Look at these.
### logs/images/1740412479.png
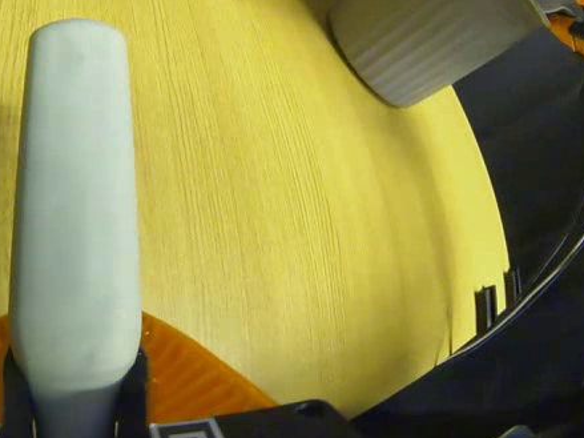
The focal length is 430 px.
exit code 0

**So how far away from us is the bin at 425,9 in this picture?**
Close to 40.6 centimeters.

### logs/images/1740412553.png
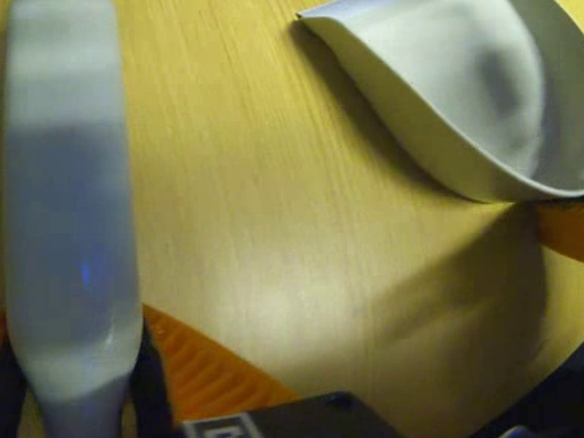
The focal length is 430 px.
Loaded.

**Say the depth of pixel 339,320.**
Pixel 339,320 sits about 17.4 centimeters away.

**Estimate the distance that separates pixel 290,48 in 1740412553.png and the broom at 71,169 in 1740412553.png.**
12.5 centimeters or so.

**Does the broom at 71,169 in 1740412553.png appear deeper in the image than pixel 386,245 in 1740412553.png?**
nope

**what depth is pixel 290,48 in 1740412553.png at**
I'd say 18.0 centimeters.

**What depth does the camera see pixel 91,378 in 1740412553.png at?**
I'd say 9.4 centimeters.

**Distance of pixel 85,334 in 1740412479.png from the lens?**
That's 9.8 centimeters.

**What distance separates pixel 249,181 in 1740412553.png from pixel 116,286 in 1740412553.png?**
7.8 centimeters

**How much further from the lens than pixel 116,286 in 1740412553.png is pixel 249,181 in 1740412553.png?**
Around 6.5 centimeters deeper.

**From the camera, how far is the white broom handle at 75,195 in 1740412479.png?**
Its depth is about 10.4 centimeters.

